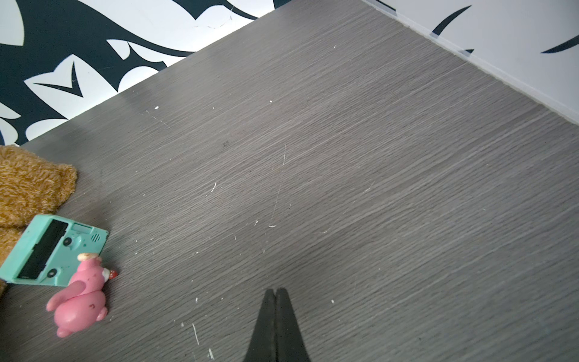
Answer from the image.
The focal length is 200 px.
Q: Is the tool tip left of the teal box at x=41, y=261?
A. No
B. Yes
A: A
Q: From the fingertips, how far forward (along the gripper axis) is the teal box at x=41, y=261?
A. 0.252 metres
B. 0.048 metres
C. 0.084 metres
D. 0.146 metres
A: C
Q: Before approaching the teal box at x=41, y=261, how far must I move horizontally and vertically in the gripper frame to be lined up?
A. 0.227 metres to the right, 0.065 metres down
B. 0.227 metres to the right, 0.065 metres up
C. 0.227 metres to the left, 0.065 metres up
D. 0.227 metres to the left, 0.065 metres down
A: D
